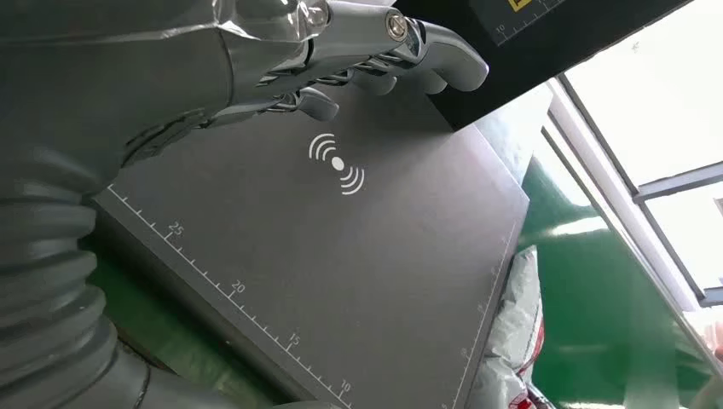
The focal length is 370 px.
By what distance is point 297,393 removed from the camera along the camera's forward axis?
22.0 cm
